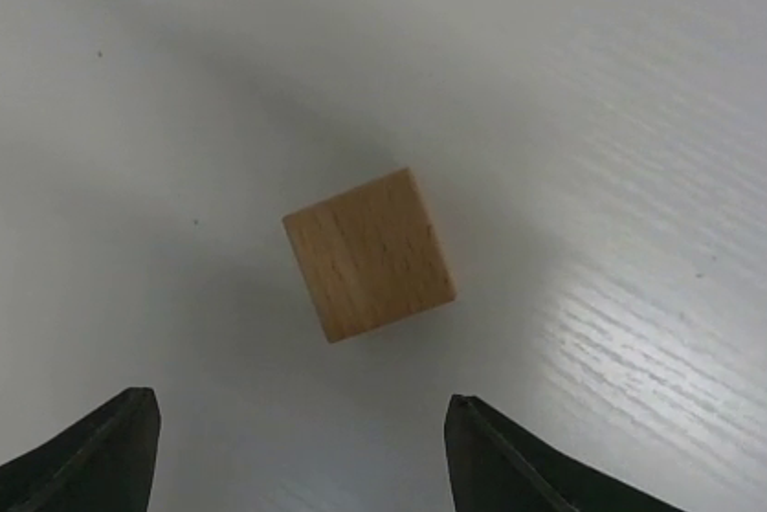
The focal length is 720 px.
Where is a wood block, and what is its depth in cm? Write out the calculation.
Pixel: (366, 248)
Endpoints: (305, 281), (434, 233)
Apparent span = √((434 − 305)² + (281 − 233)²) = 138 px
True span ≈ 3.0 cm
Depth = focal length × true span / apparent span = 720 × 3.0 / 138 = 15.7 cm
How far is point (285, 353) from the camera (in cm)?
18.8
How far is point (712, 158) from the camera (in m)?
0.16
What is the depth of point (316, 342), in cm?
18.6
